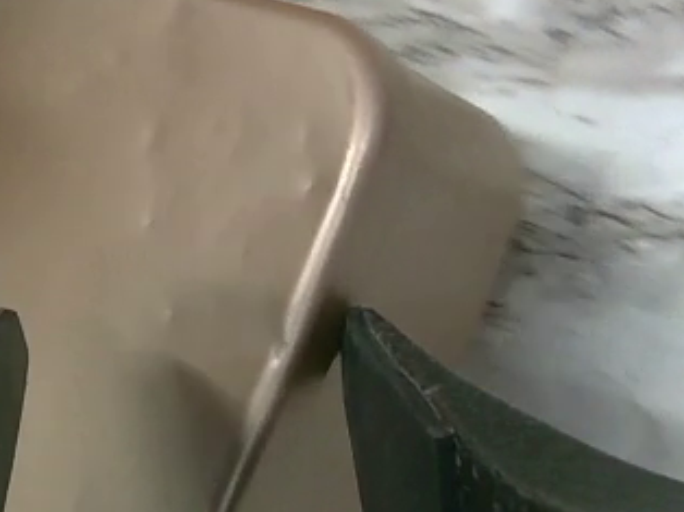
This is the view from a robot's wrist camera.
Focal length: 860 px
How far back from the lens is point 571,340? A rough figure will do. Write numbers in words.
twenty-one centimetres
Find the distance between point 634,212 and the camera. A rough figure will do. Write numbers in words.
twenty centimetres
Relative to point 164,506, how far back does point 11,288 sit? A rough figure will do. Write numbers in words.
four centimetres
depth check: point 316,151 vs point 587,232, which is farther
point 587,232
